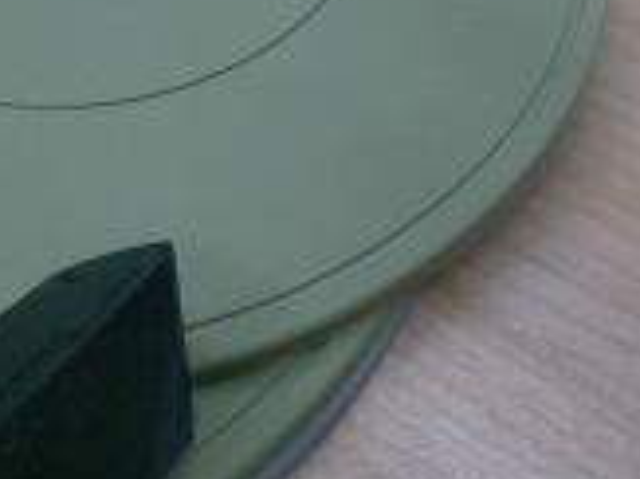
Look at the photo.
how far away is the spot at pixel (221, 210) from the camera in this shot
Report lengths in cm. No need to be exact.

roughly 11 cm

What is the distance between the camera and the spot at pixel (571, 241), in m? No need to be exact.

roughly 0.13 m

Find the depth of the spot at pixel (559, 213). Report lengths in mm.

roughly 127 mm

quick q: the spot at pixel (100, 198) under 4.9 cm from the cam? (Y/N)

N

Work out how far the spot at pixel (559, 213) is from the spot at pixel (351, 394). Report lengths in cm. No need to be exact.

roughly 4 cm

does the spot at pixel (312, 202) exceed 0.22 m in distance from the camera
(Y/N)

N

